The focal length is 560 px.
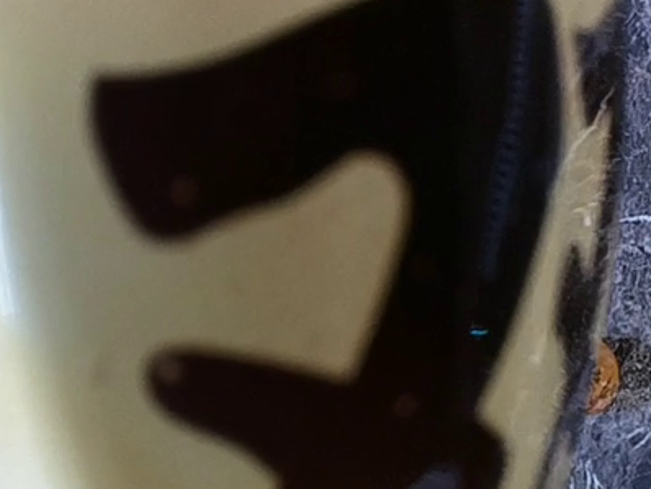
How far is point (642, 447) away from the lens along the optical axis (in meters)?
0.35

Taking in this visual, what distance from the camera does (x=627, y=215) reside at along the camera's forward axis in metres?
0.39

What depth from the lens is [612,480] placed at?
1.219 ft

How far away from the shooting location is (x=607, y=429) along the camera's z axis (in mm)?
385
